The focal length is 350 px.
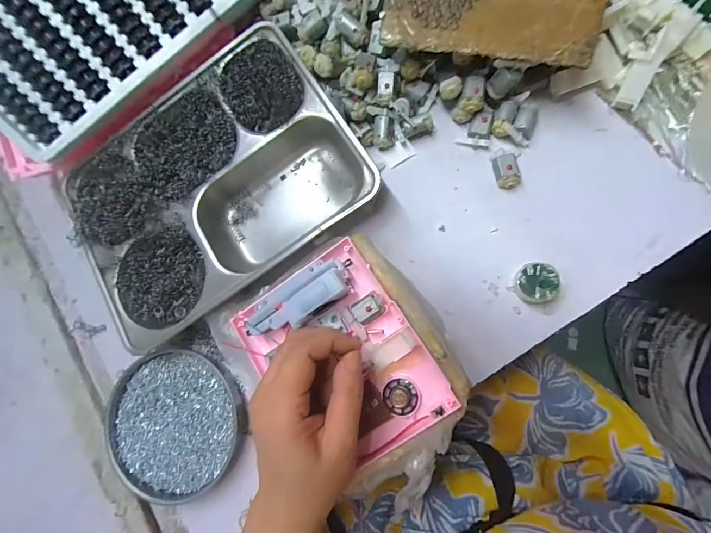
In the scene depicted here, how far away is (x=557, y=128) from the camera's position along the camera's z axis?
0.319m

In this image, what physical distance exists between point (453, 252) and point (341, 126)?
0.152 metres

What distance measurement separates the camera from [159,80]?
356mm

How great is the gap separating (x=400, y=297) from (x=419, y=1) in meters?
0.241

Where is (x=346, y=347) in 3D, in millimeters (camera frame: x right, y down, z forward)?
(-6, 53, 229)

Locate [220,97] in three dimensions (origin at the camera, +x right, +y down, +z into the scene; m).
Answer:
(-0.133, -0.166, 0.343)

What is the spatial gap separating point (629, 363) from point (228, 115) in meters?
0.892

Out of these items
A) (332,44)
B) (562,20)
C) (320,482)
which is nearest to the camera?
(320,482)

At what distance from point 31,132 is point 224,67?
200 mm

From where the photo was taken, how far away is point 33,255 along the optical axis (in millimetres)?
405

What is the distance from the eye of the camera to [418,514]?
0.344 m

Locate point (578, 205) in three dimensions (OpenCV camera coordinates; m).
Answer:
(0.198, -0.054, 0.310)

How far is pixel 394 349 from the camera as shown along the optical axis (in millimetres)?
284

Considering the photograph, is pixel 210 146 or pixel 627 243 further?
pixel 210 146

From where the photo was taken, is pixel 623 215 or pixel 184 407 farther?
pixel 184 407

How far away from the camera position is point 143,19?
0.337 m

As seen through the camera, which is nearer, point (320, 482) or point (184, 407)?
point (320, 482)

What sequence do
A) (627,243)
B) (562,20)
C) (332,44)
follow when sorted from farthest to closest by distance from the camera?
1. (332,44)
2. (627,243)
3. (562,20)

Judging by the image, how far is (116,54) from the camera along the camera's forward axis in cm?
33.9

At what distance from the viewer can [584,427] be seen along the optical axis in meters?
0.344

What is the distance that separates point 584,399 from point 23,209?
2.183 feet

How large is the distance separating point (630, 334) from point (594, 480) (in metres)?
0.596

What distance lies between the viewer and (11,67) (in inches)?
12.92
